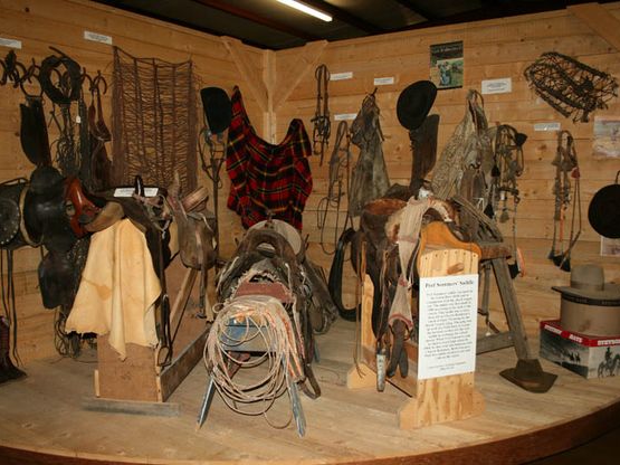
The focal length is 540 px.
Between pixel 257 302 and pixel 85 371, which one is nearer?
pixel 257 302

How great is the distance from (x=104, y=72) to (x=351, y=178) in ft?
6.95

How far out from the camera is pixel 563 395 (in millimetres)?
2990

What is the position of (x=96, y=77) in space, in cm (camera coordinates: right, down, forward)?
(-147, -106, 373)

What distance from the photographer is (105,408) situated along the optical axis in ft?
9.15

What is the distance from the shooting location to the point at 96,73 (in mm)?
3735

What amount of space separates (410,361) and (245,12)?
395 centimetres

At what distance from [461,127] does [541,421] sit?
7.02ft

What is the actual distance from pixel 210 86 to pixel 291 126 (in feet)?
2.63

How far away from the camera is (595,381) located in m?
3.18

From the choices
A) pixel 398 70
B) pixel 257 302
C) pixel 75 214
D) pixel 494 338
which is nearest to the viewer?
pixel 257 302

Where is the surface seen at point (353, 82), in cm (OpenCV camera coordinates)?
(38, -131, 473)

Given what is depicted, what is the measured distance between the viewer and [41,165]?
343 centimetres

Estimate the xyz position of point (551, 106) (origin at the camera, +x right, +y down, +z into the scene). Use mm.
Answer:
(1728, -900, 3866)

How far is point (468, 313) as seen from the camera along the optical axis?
2653 millimetres

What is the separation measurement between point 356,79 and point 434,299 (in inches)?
107

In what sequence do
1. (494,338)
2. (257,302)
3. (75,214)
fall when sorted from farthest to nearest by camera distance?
(494,338) → (75,214) → (257,302)

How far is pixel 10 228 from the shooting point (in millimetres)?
3076

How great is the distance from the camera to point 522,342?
3293 mm

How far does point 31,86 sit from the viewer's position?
3422mm

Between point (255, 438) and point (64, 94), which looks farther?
point (64, 94)

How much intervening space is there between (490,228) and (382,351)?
1.16m

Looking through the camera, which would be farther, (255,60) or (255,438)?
(255,60)
